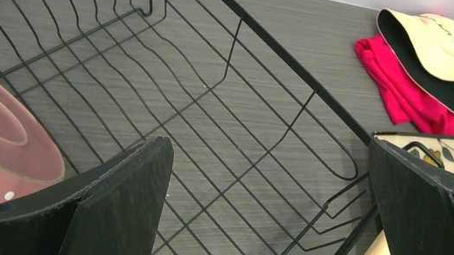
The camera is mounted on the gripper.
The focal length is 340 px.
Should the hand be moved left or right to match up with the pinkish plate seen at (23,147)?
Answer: My answer: left.
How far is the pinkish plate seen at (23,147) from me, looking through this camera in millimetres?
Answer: Looks like 307 millimetres.
